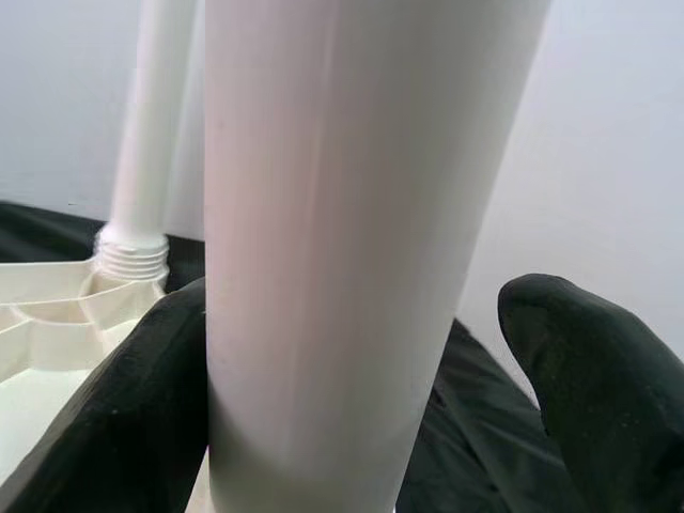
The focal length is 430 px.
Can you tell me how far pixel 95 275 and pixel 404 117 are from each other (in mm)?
309

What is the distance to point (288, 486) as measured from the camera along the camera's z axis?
0.067 m

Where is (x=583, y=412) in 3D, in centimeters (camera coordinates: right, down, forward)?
(3.8, 2.6, 6.9)

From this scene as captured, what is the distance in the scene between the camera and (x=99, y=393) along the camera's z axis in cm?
5.7

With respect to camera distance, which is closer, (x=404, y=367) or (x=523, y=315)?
(x=404, y=367)

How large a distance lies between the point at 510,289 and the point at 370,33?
0.068m

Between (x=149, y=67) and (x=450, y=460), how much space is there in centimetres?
36.9

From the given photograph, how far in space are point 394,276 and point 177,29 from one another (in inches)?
11.68

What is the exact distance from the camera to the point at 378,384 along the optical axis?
0.201 feet

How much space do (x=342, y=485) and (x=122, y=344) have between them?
0.133 feet

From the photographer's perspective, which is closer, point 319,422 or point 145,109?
point 319,422

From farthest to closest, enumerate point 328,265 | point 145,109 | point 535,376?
1. point 145,109
2. point 535,376
3. point 328,265

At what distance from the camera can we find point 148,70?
0.273m

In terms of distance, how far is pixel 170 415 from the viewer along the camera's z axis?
0.199ft

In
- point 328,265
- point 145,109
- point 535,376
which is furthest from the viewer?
point 145,109

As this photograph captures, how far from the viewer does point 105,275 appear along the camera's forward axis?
29.9 cm

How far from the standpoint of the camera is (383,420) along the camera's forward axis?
0.065 metres

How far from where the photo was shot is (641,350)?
6.5cm

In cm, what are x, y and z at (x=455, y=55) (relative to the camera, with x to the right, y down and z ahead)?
(1.2, -2.1, 4.6)

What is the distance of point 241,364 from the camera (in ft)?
0.202

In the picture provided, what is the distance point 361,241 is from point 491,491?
355 millimetres

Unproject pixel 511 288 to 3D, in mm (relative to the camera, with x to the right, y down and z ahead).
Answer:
(37, 8, 95)
